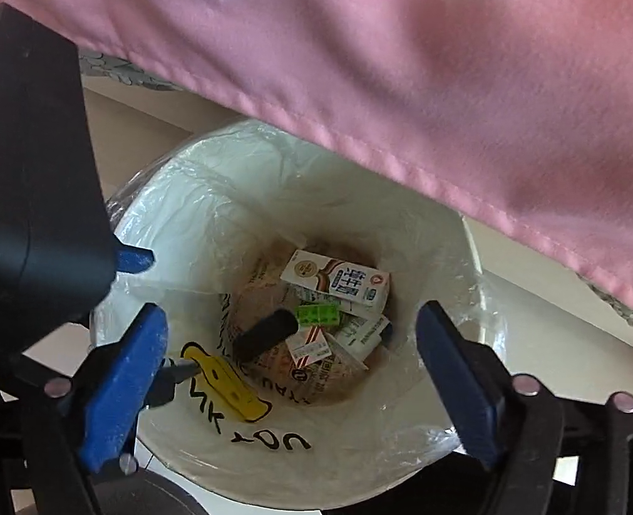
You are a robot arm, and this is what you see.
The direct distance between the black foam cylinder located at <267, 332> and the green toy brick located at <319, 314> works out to 0.07 meters.
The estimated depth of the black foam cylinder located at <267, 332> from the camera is 0.45 meters.
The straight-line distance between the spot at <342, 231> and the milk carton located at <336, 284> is 0.06 meters.
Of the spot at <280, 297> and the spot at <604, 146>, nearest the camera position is the spot at <604, 146>.
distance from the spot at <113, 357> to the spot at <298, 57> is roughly 0.09 meters
